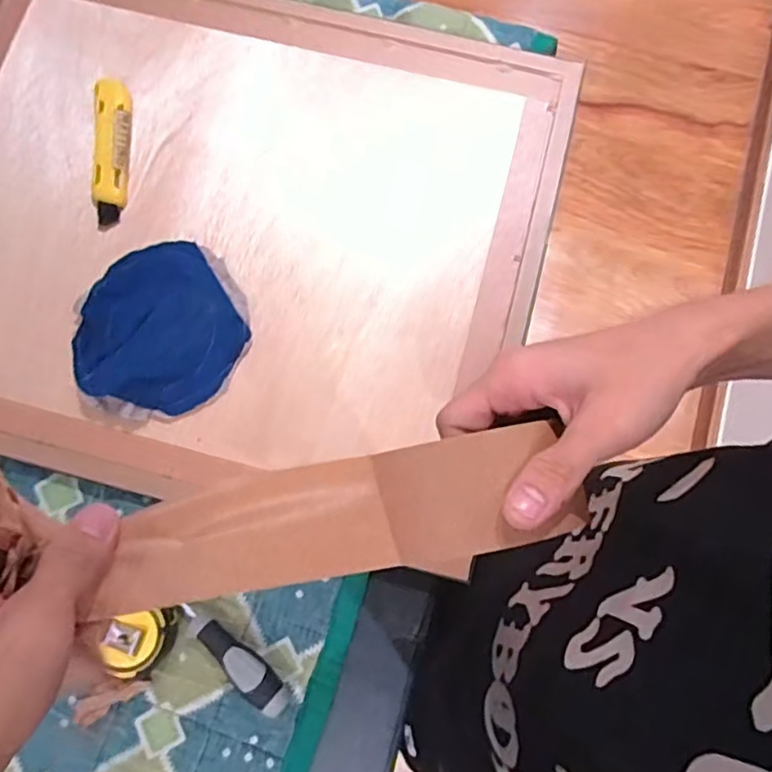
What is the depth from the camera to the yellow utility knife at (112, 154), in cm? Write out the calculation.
Edges: (114, 78), (109, 228)
Physical size parallel to the image plane ≈ 14.2 cm
Size in pixels = √((114 − 109)² + (228 − 78)²) = 150 px
Focal length ≈ 640 px
Distance = focal length × physical size ÷ size in pixels = 640 × 14.2 ÷ 150 = 60.6 cm
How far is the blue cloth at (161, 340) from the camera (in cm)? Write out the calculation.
Edges: (71, 340), (251, 340)
Physical size parallel to the image plane ≈ 15.9 cm
Size in pixels = 251 − 71 = 180 px
Distance = focal length × physical size ÷ size in pixels = 640 × 15.9 ÷ 180 = 56.5 cm
